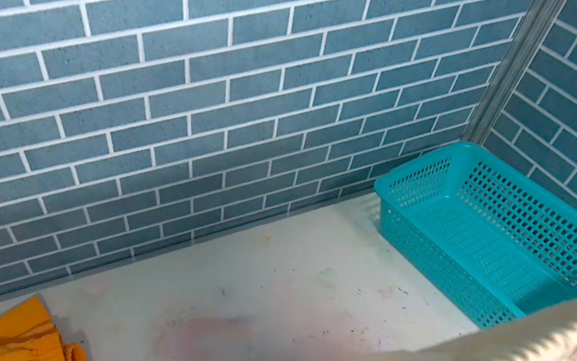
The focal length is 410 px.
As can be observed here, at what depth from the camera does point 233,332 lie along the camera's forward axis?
659mm

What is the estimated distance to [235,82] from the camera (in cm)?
65.0

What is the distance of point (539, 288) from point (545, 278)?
0.029m

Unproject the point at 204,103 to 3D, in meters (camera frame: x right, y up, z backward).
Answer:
(-0.135, 0.106, -0.641)

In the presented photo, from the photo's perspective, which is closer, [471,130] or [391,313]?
[391,313]

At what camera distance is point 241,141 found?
0.727 meters

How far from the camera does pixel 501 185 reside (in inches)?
35.80

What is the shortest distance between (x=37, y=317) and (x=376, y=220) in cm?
68.0

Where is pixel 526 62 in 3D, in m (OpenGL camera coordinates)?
(0.429, 0.194, -0.934)

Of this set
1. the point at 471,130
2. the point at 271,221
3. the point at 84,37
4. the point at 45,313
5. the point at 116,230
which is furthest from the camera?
the point at 471,130

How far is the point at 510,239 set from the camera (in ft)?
2.992

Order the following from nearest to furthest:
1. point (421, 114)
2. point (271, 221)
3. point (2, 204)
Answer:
point (2, 204) → point (271, 221) → point (421, 114)

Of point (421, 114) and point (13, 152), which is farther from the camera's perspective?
point (421, 114)

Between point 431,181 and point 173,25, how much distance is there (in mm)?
618

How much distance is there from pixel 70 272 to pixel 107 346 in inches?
6.53

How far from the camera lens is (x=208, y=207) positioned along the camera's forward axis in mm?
777

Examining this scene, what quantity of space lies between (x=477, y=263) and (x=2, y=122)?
84.2 cm

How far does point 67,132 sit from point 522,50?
837 millimetres

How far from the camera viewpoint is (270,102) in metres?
0.711

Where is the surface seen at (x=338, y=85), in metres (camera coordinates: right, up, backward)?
(0.074, 0.145, -0.770)

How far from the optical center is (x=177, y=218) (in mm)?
750

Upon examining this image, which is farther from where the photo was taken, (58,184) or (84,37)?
(58,184)

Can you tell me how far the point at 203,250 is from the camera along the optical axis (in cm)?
77.7
